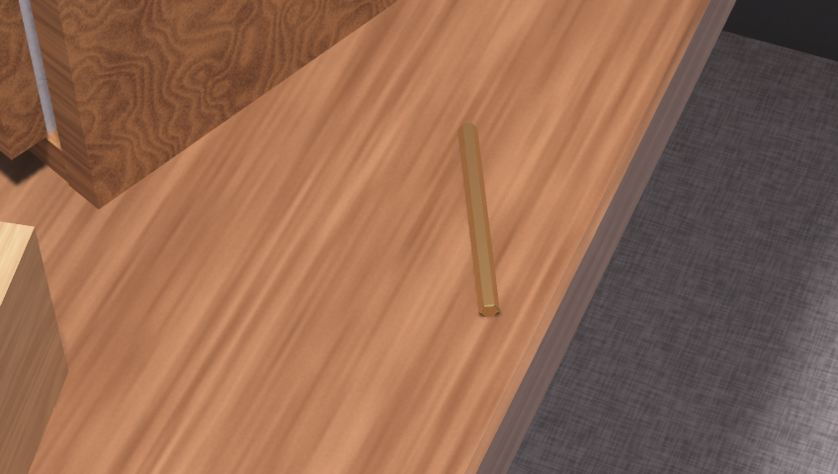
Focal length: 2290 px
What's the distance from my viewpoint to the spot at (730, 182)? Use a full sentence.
Looking through the camera, the spot at (730, 182) is about 1.53 m away.
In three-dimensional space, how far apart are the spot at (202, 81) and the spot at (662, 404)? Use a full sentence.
Taking depth into account, the spot at (202, 81) and the spot at (662, 404) are 0.85 m apart.
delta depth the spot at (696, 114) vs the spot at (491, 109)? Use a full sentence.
Behind the spot at (491, 109), at a greater camera distance, sits the spot at (696, 114), by 0.96 m.
